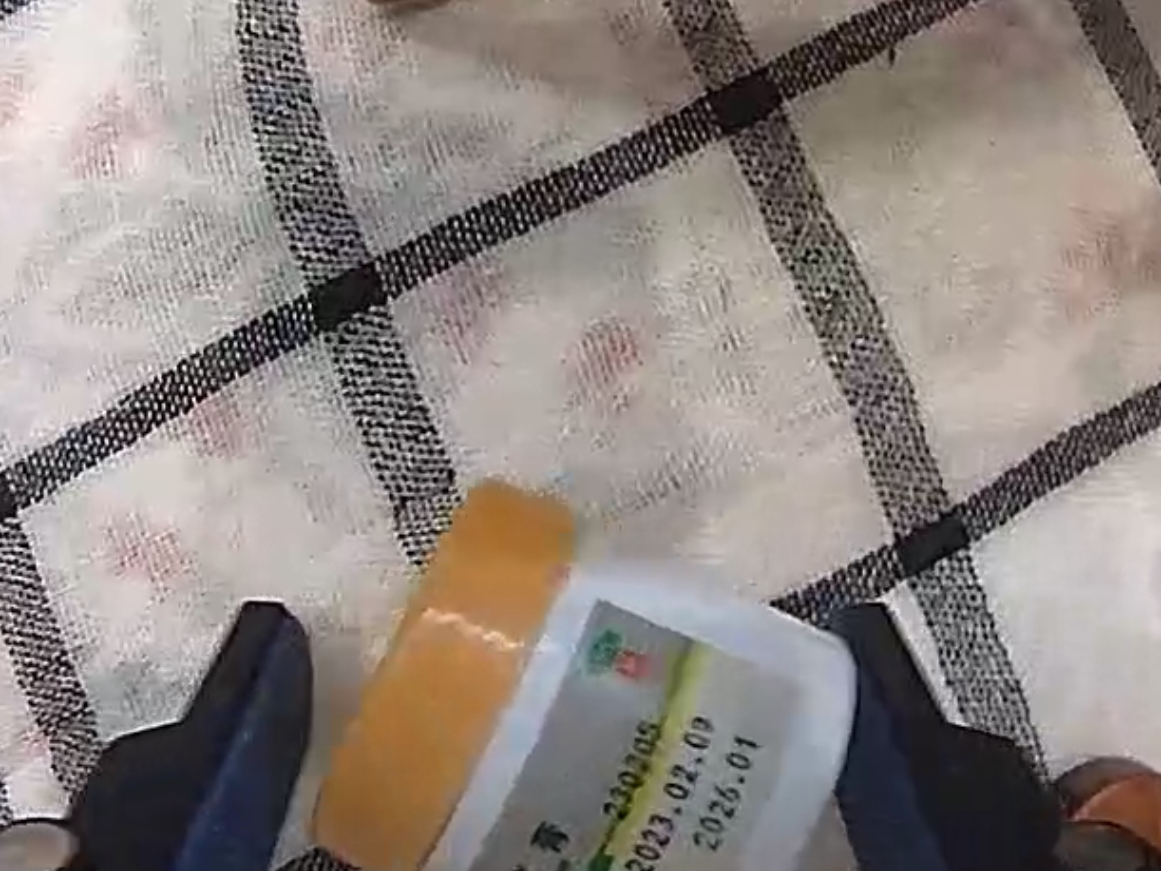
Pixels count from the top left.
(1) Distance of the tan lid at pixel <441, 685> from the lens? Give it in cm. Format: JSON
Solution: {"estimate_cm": 9.1}
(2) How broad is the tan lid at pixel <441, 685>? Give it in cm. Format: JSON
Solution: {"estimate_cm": 1.1}
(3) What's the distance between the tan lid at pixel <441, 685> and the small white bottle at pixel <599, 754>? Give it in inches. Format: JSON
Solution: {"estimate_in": 0.5}
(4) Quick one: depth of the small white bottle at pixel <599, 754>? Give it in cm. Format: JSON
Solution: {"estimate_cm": 9.0}
